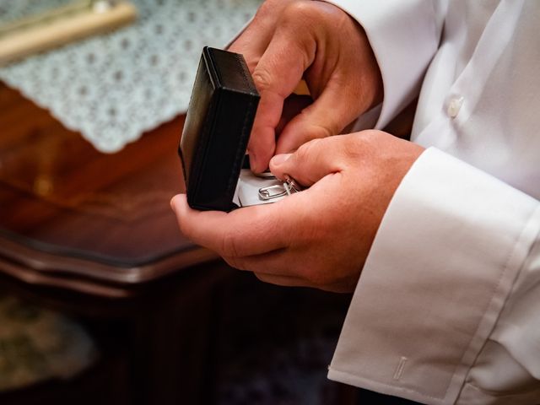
wondering how long the open ring box at column 224, row 138 is
(A) 153 mm
(B) 80 mm
B
Guess how far the open ring box at column 224, row 138 is from the lens.
(A) 496 mm
(B) 237 mm
(C) 1036 mm
A
